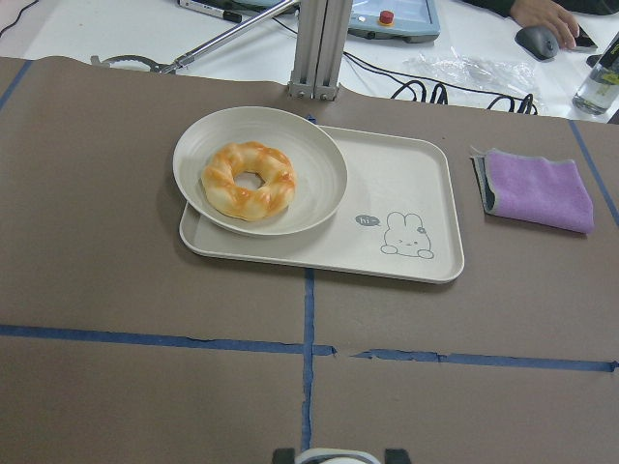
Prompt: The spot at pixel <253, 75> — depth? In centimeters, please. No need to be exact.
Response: ~84 cm

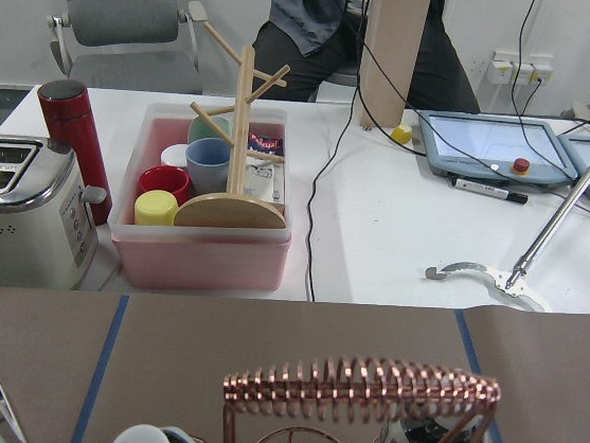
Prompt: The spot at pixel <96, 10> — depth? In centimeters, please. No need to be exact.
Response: ~198 cm

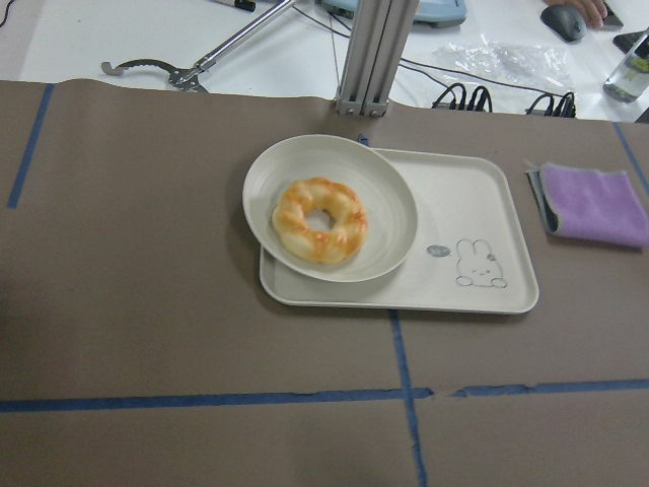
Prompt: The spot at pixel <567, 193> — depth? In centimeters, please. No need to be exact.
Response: ~56 cm

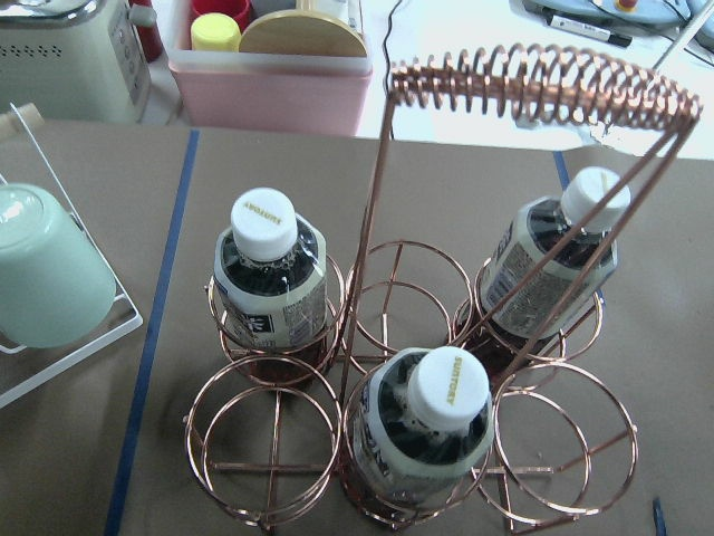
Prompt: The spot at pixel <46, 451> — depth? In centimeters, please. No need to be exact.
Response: ~38 cm

